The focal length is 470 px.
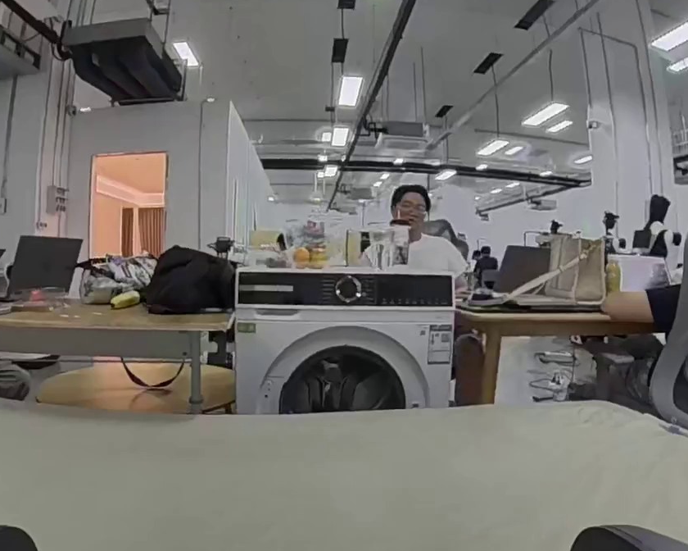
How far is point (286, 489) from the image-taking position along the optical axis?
55.1cm

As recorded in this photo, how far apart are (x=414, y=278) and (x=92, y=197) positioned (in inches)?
229.72

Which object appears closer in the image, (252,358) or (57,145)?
(252,358)

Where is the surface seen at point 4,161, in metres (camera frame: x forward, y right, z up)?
(4.879, -4.362, 1.572)

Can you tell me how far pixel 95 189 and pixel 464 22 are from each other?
6.33 meters

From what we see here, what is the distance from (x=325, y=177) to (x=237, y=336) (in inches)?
272.25

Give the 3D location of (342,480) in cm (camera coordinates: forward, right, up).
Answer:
(59.0, 0.2, -27.5)

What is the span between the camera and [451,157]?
8166mm

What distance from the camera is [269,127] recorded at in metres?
7.65

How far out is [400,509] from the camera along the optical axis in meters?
0.51

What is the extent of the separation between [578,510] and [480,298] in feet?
2.90

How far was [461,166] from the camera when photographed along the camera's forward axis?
7.84 meters

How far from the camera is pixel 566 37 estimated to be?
6.13 meters

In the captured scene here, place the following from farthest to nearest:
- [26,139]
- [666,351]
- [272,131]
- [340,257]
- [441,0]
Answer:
[272,131]
[441,0]
[26,139]
[340,257]
[666,351]

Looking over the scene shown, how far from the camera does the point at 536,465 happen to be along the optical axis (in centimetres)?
62.5

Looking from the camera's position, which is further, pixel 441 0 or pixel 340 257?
pixel 441 0

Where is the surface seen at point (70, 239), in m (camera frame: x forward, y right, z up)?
(1.410, -0.932, 0.134)

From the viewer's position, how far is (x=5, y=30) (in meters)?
3.92

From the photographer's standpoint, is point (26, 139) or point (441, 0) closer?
point (26, 139)

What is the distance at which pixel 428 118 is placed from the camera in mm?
8135

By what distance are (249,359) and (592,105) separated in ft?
22.05

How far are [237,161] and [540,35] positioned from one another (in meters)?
5.56

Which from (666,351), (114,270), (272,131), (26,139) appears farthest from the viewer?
(272,131)
